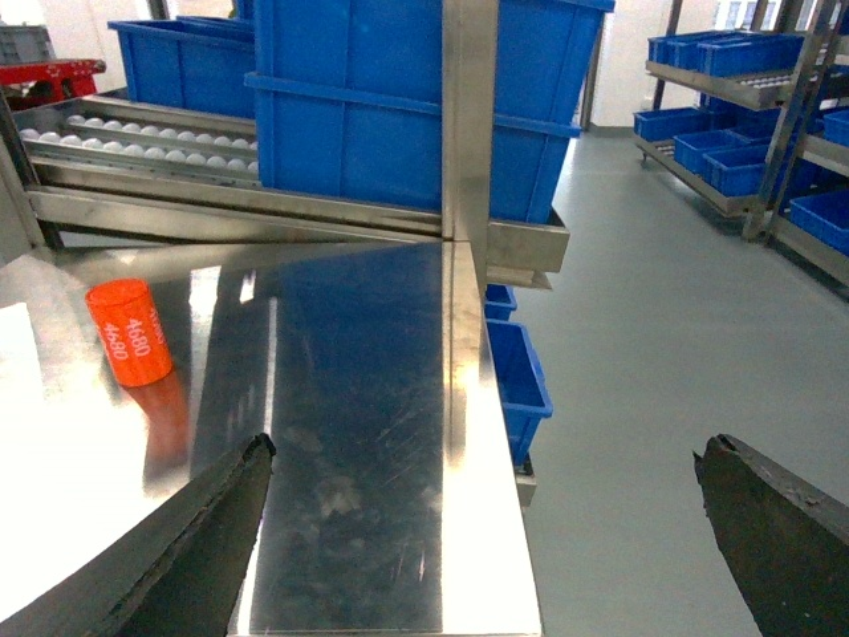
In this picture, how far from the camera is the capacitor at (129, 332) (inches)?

It's roughly 17.1 inches from the lens.

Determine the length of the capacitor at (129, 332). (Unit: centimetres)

Around 9.5 centimetres, longest side.

